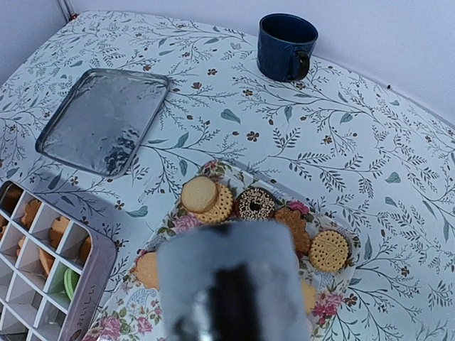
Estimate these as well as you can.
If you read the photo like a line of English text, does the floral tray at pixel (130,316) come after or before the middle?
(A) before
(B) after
A
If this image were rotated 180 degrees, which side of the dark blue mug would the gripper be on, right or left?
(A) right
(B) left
A
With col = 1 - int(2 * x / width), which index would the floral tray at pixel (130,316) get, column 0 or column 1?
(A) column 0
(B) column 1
B
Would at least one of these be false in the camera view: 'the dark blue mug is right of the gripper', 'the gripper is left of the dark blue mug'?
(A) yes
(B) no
B
